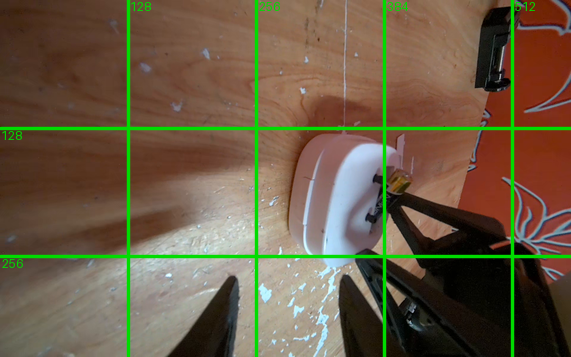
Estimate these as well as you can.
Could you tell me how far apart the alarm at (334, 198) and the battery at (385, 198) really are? 5.5 centimeters
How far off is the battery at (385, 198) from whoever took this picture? 15.7 centimeters
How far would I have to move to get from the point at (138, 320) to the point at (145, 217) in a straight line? 5.4 centimeters
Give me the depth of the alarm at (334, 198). 13.0 centimeters
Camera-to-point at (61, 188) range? 7.7 centimeters
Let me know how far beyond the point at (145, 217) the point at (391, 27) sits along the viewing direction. 8.6 centimeters
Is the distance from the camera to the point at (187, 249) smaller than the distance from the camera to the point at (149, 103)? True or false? False
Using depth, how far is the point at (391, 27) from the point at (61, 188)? 24.7 centimeters
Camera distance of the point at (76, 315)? 8.9 centimeters
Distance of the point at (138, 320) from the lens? 10.6 centimeters
